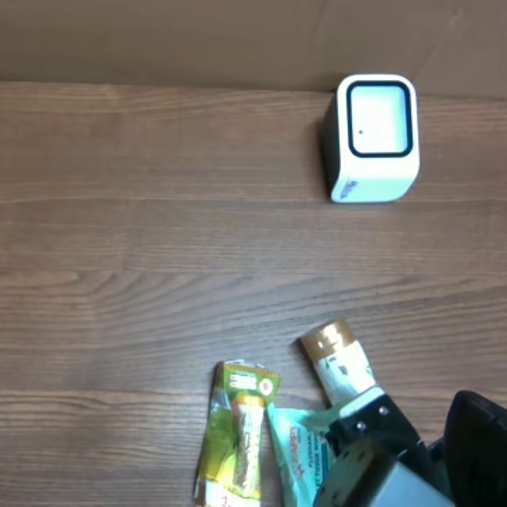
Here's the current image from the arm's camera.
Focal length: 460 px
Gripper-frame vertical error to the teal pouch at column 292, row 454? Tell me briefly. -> The teal pouch at column 292, row 454 is 27.1 cm down.
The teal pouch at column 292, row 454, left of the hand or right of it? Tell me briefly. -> I'm going with right.
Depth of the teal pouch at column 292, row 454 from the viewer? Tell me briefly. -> The camera is 41.2 cm from the teal pouch at column 292, row 454.
